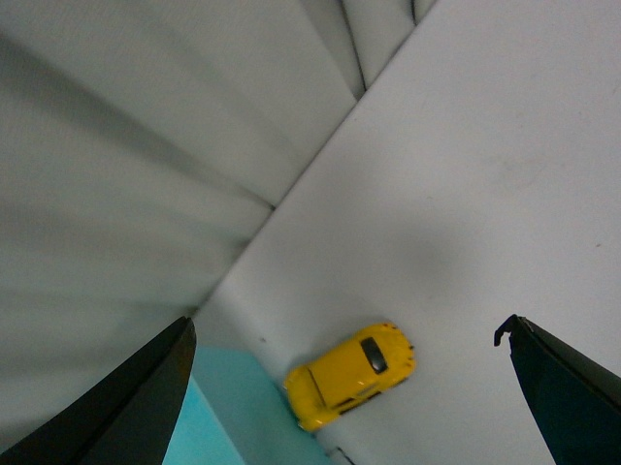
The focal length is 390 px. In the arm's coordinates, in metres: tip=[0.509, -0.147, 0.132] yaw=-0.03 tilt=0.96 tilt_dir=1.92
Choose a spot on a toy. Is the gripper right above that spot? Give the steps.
Toy: at (351, 376)
Where the gripper would land: (456, 357)
Offset right in the image ≈ -0.065 m
Offset up in the image ≈ -0.014 m
Image right, in the arm's axes = (cos(yaw), sin(yaw)) = (cos(-0.03), sin(-0.03)) = (1.000, -0.030)
Image up, in the arm's axes = (-sin(yaw), cos(yaw)) = (0.030, 1.000)
Move = offset right × image right + offset up × image up = -0.065 × (1.000, -0.030) + (-0.014) × (0.030, 1.000) = (-0.065, -0.012) m
New position = tip + move = (0.509, -0.147) + (-0.065, -0.012) = (0.444, -0.159) m
Distance to move = √((-0.065)² + (-0.012)²) = 0.066 m
Lined up (within 0.02 m)? 0.066 ≥ 0.02, so no
